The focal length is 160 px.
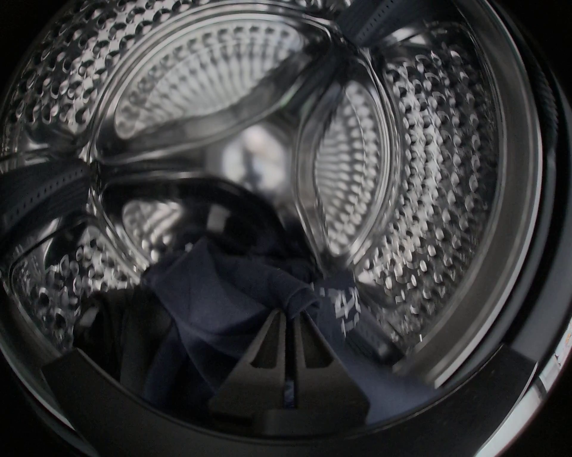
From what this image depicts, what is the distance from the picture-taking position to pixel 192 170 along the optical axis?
0.509 feet

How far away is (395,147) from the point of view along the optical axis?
0.729ft

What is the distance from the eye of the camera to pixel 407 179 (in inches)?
8.63

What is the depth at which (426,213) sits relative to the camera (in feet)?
0.623

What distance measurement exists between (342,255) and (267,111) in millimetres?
263

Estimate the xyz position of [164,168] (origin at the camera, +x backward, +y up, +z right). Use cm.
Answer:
(-14.8, 7.1, -14.4)

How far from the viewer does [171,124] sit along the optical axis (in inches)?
5.16

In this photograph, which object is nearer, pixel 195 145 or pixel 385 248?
pixel 195 145

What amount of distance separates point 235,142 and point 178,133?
0.070 meters

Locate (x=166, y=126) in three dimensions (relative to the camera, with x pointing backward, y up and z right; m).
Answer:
(-0.130, 0.119, -0.138)

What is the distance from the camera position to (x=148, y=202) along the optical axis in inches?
6.31

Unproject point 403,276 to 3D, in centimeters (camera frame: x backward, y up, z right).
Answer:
(-20.4, -7.7, 18.9)

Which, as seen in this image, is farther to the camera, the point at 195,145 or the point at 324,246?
the point at 324,246

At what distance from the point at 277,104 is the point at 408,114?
0.219 meters

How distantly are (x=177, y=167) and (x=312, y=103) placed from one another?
0.574ft

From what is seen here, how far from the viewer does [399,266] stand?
8.45 inches

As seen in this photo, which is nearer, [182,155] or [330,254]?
[182,155]

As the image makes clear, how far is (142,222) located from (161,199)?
0.160 ft

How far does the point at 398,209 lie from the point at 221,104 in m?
0.306

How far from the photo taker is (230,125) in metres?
0.141

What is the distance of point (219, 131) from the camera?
5.56 inches
